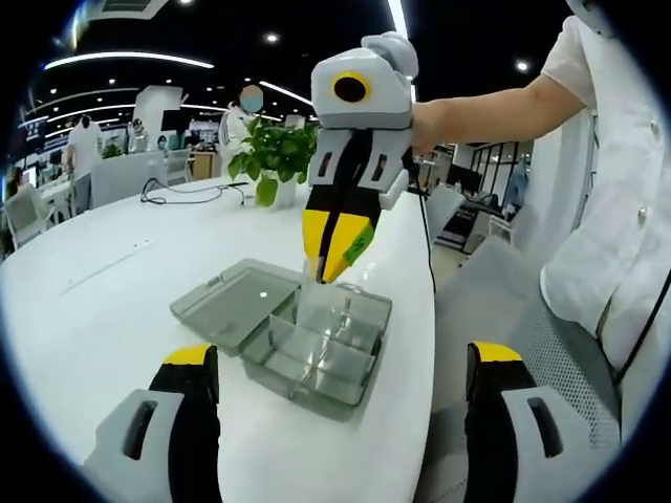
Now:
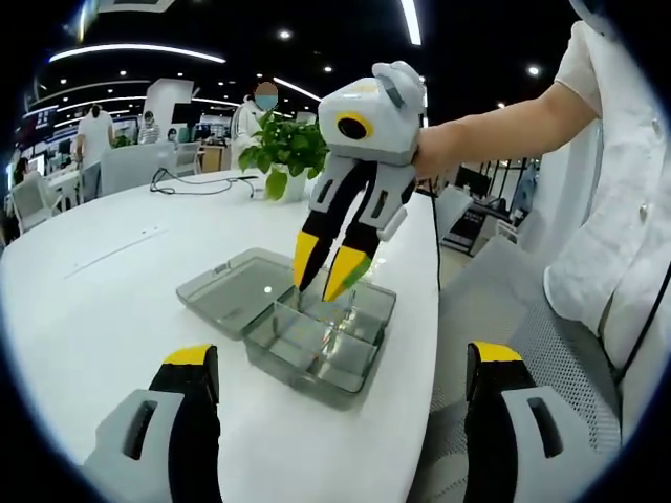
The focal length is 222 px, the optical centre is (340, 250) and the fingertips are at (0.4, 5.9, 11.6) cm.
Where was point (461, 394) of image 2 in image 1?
[460, 396]
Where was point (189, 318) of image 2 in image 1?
[184, 334]
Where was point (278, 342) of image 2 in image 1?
[274, 355]
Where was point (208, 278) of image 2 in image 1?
[201, 292]
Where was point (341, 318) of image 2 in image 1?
[337, 327]
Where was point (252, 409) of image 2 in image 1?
[251, 423]
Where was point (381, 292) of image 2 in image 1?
[375, 300]
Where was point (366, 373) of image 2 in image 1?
[365, 383]
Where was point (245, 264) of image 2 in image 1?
[238, 276]
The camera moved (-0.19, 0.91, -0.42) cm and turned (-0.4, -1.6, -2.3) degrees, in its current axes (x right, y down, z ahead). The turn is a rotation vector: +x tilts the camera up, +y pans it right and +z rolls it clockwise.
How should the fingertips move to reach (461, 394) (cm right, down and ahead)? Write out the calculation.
Same point in image 1: (460, 396)
Lens distortion: too large to triangulate
Estimated depth ~ 18.1 cm
Right of the camera ~ 13.7 cm
Down from the camera ~ 16.2 cm
From the fingertips = (right, down, depth) - fingertips = (13.7, 16.2, 18.1) - (0.4, 5.9, 11.6) = (13.3, 10.3, 6.5) cm
Would the fingertips close on that exact spot? no
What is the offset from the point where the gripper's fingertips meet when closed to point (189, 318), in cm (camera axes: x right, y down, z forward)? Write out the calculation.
Same point in image 1: (184, 334)
Lens distortion: too large to triangulate
Estimated depth ~ 21.6 cm
Right of the camera ~ -18.5 cm
Down from the camera ~ 8.3 cm
From the fingertips = (right, down, depth) - fingertips = (-18.5, 8.3, 21.6) - (0.4, 5.9, 11.6) = (-18.9, 2.4, 10.0) cm
Would the fingertips close on that exact spot? no
